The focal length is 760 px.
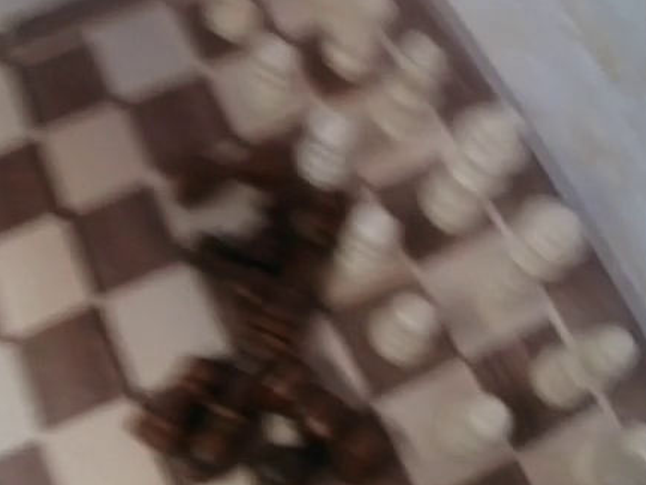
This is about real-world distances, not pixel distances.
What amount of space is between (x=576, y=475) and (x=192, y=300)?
0.391ft

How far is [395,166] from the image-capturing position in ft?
0.782

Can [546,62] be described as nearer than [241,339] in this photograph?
No

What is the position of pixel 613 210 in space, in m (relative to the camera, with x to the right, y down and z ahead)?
(0.104, -0.011, 0.267)

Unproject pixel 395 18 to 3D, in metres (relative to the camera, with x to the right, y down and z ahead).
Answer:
(0.026, -0.077, 0.260)

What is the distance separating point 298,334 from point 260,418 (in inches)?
1.00

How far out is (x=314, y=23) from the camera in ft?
0.843

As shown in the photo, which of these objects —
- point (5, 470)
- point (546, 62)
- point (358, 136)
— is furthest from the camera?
point (546, 62)

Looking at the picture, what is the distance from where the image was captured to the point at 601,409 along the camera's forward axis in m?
0.215

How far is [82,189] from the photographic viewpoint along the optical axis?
8.93 inches

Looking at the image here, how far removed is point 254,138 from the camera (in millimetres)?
238

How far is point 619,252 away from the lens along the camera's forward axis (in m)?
0.261

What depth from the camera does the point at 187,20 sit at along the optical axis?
0.253m

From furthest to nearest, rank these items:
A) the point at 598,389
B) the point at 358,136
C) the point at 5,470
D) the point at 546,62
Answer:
1. the point at 546,62
2. the point at 358,136
3. the point at 598,389
4. the point at 5,470

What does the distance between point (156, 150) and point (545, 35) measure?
16.1 cm

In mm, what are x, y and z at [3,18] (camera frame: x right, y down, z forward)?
(-126, -89, 279)

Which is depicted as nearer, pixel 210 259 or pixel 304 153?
pixel 210 259

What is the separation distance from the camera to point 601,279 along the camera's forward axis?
23.0cm

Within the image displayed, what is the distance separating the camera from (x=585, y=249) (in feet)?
0.767

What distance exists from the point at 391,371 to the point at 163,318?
6.6 centimetres

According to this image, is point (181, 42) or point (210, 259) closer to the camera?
point (210, 259)

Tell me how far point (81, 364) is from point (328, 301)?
73 mm

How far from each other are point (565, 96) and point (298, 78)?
0.106 m
